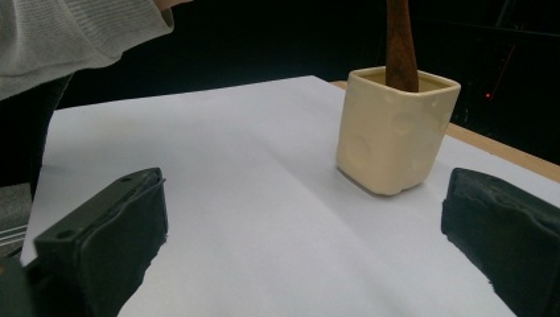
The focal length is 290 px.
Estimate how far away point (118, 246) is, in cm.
6.4
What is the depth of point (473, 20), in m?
1.279
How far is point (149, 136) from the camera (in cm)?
38.0
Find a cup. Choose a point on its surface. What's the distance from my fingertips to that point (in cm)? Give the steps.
Where the fingertips would meet: pixel (302, 175), depth ≈ 11.2 cm
Cup: pixel (395, 120), depth ≈ 24.2 cm
Forward = object depth − fingertip depth = 24.2 − 11.2 = 13.0 cm
Right of the fingertips ≈ 8.9 cm
Down from the fingertips ≈ -3.8 cm
Total distance = √(forward² + right² + down²) = √(13.0² + 8.9² + (-3.8)²) = 16.2 cm
